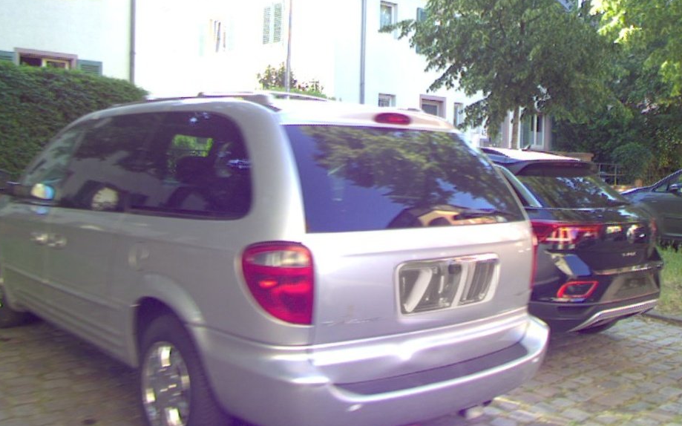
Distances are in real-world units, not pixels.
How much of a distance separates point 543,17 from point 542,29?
1.46 ft

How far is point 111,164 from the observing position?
4.20 metres

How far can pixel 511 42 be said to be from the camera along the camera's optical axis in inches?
496

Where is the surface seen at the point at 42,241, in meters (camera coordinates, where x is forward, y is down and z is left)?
(4.73, 0.18, 1.93)

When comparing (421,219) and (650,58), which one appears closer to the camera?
(421,219)

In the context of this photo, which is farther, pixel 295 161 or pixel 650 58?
pixel 650 58

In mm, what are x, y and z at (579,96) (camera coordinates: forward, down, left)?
(12983, -1965, -4179)

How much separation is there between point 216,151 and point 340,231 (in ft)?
2.58

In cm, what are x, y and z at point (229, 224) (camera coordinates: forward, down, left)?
(318, 5, 48)

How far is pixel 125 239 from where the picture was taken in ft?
12.5

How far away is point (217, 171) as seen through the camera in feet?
11.0

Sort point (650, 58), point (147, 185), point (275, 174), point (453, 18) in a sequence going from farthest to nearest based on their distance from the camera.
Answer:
1. point (453, 18)
2. point (650, 58)
3. point (147, 185)
4. point (275, 174)

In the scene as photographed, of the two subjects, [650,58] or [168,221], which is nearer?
[168,221]

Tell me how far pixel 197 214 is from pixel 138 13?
14.4m

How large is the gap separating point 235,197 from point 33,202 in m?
2.41

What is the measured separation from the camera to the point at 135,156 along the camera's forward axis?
13.2 feet

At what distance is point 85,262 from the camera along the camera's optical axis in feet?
13.8

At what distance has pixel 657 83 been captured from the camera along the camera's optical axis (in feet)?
75.7

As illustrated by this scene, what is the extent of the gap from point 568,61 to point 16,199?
9336mm

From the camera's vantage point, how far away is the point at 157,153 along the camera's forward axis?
378 centimetres

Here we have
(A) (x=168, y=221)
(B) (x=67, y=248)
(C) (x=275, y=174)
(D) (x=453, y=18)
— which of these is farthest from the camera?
(D) (x=453, y=18)

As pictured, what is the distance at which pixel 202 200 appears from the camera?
3.35 metres

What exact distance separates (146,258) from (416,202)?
1375mm
